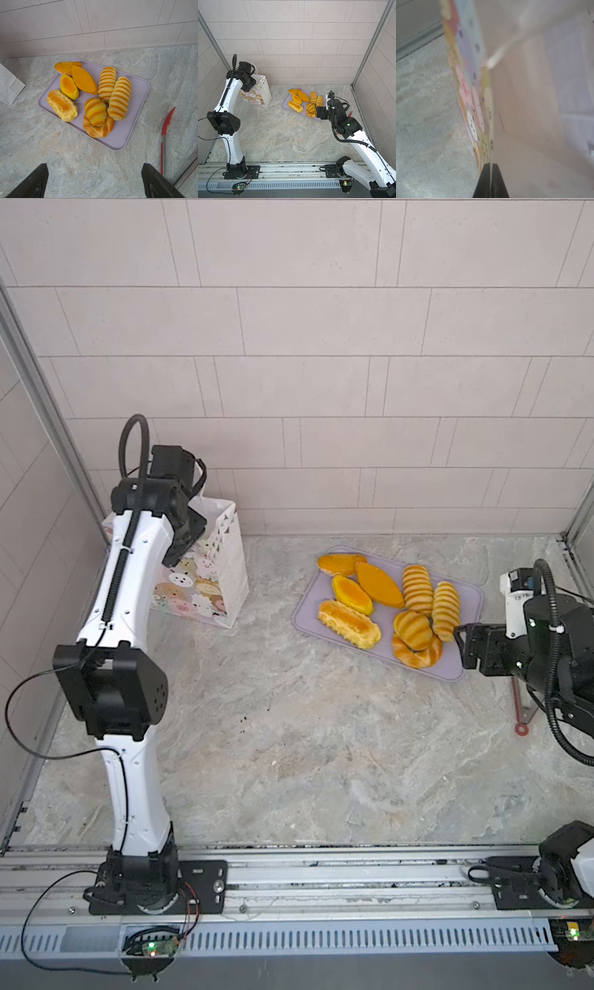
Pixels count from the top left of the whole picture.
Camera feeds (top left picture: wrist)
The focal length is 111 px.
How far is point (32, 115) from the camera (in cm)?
44.9
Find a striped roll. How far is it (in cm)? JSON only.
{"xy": [95, 112], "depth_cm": 32.9}
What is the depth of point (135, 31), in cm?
47.0
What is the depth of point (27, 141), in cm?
40.5
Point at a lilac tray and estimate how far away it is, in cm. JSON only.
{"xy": [134, 120], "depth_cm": 36.6}
